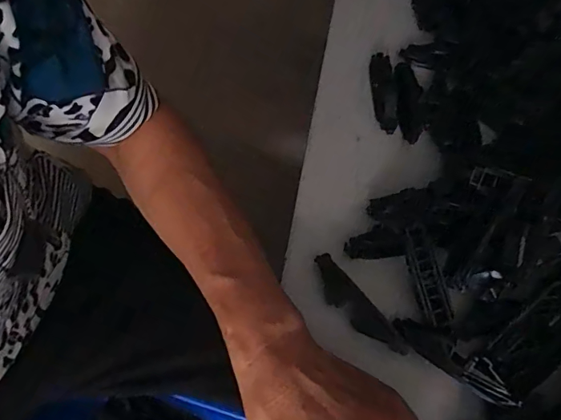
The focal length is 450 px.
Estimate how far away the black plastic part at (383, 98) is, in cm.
38.9
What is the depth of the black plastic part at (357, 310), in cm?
29.7
